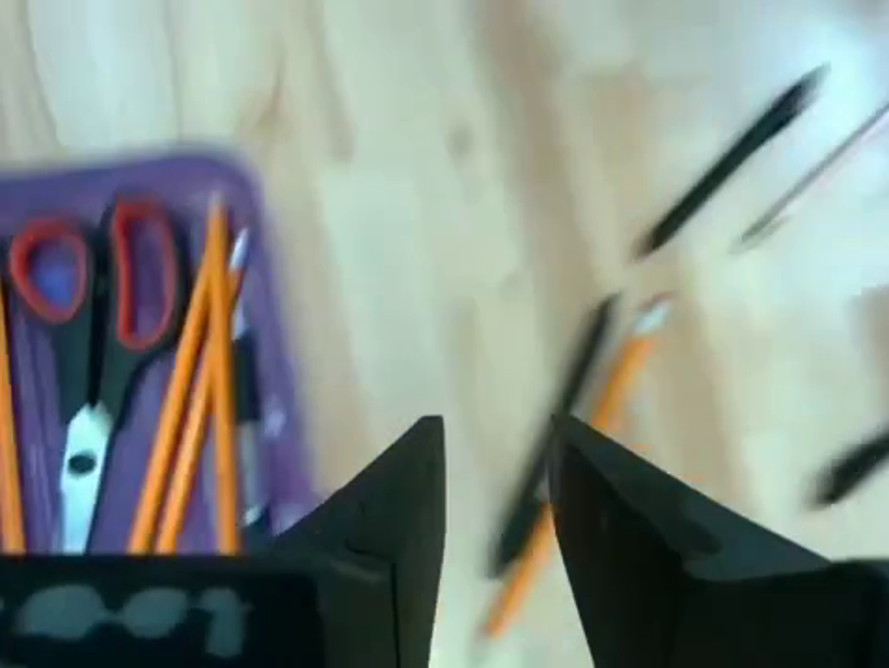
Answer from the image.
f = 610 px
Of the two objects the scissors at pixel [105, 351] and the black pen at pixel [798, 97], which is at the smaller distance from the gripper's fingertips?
scissors
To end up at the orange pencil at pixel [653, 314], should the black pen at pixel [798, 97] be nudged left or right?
left
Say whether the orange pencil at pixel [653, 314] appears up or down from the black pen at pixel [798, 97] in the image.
down
